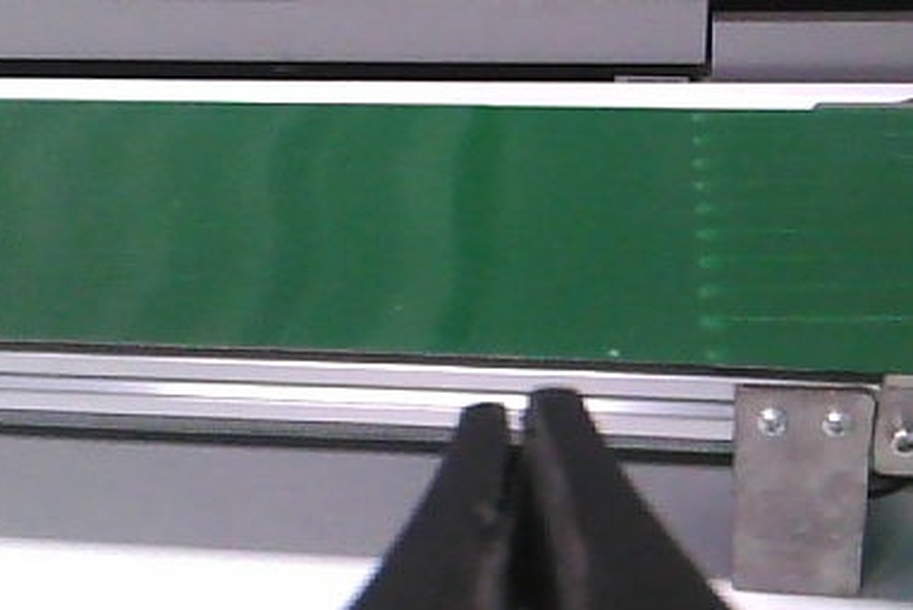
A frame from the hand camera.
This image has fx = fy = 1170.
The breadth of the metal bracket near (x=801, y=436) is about 3.1 cm.
